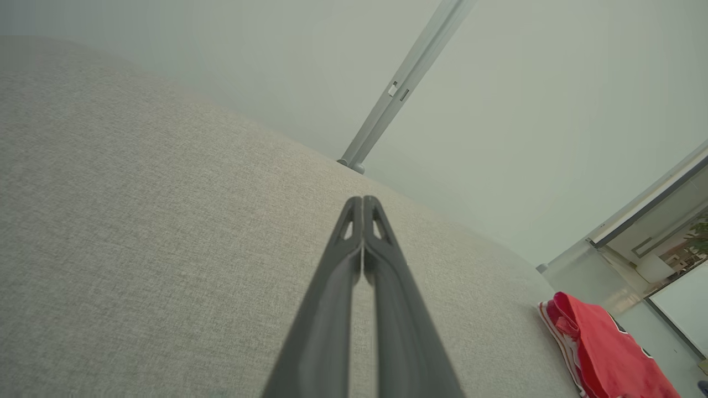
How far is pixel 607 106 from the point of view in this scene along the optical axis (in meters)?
0.755

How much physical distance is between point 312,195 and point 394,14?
0.501m

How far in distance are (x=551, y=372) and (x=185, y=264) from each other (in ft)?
1.503

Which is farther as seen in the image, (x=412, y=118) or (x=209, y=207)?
(x=412, y=118)

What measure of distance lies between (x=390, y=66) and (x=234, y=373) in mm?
676

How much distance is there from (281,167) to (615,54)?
2.964ft

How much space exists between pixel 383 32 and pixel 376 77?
10.1cm

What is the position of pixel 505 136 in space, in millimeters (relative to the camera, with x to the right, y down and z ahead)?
(453, -160, 803)

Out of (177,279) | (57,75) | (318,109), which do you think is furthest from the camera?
(318,109)

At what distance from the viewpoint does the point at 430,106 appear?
747 millimetres

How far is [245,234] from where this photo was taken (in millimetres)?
249

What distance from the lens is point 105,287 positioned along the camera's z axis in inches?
6.47

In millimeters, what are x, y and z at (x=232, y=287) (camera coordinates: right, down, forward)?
(-94, 77, 209)

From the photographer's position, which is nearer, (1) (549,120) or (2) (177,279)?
(2) (177,279)

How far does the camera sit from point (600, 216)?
3.258ft

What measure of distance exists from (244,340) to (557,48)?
89.7cm

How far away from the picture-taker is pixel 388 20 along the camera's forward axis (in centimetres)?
61.3

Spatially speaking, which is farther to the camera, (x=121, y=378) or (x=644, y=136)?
(x=644, y=136)

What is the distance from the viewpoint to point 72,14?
1.841 ft

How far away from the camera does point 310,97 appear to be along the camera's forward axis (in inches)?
27.58

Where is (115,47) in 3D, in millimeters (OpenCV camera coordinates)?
(-561, -335, 605)

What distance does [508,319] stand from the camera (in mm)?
382

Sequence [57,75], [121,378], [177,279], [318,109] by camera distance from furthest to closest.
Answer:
[318,109] > [57,75] > [177,279] > [121,378]
